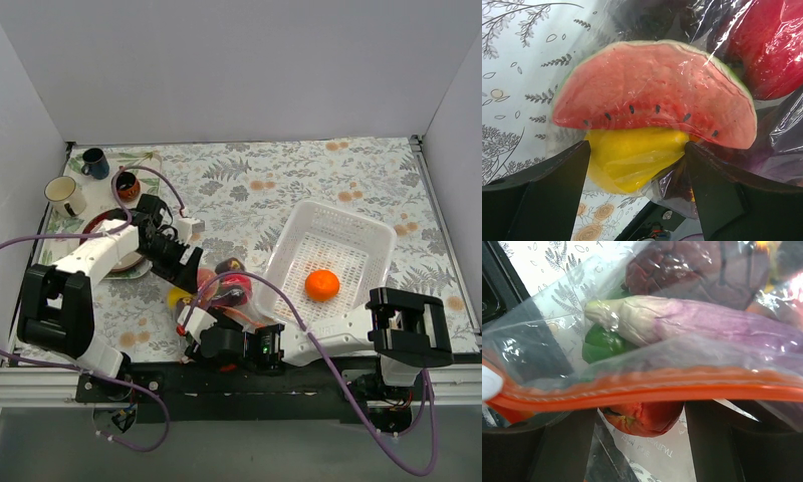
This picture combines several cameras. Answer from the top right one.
how much do we shift the wrist sideways to center the fingers on the watermelon slice located at <652, 87>
Answer: right: 1.0 cm
Is the gripper pointing at the bag located at <778, 135> tightly enough, meaning within 5 cm? Yes or no?
Answer: no
What's the depth of the yellow lemon located at <632, 155> in this frame?
Answer: approx. 13.8 cm
How far does the yellow lemon located at <632, 155> sit to either side of the jaws?
Answer: left: 0.3 cm
depth of the watermelon slice located at <652, 87>
Answer: approx. 12.5 cm
